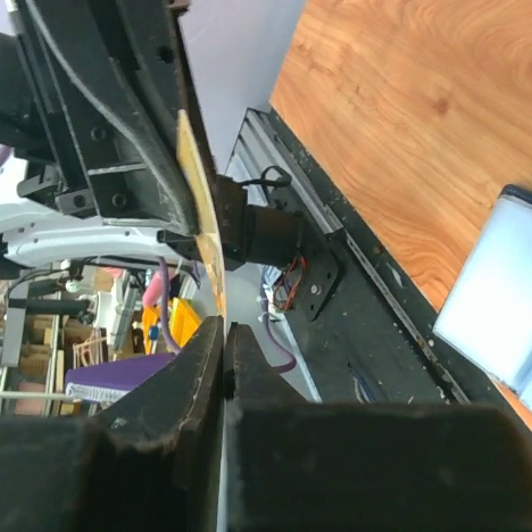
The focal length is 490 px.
The gold credit card lies roughly 6.1 cm from the fingertips.
